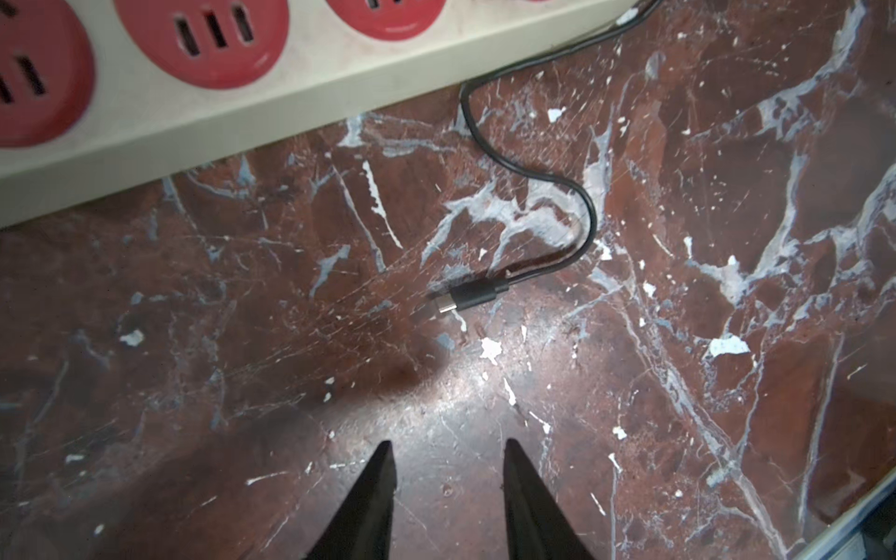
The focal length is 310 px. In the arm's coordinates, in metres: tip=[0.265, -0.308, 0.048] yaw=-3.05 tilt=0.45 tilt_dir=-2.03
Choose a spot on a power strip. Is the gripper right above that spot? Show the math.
Power strip: at (157, 125)
Going straight down, the gripper lands at: (424, 401)
Error right in the picture ~ -0.070 m
Error up in the picture ~ 0.087 m
Picture right, in the arm's axes = (cos(yaw), sin(yaw)) = (cos(-3.05), sin(-3.05)) = (-0.996, -0.091)
Picture up, in the arm's axes = (-sin(yaw), cos(yaw)) = (0.091, -0.996)
Move = error right * picture right + error up * picture up = -0.070 * (-0.996, -0.091) + 0.087 * (0.091, -0.996) = (0.078, -0.080) m
New position = tip + move = (0.265, -0.308) + (0.078, -0.080) = (0.343, -0.388) m
Distance to move = sqrt(0.078**2 + (-0.080)**2) = 0.112 m
Lined up (within 0.02 m)? 0.112 >= 0.02, so no
